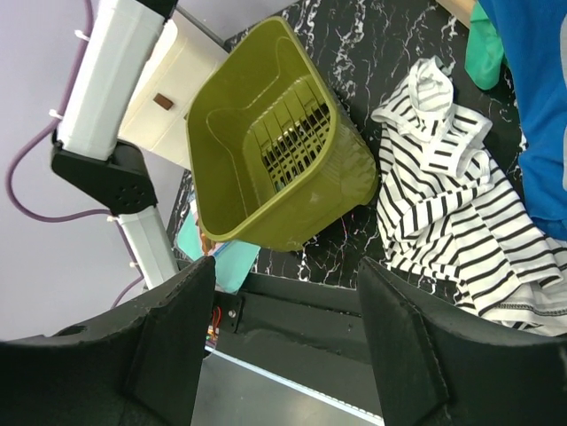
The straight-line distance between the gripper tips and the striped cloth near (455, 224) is 14.0 inches.
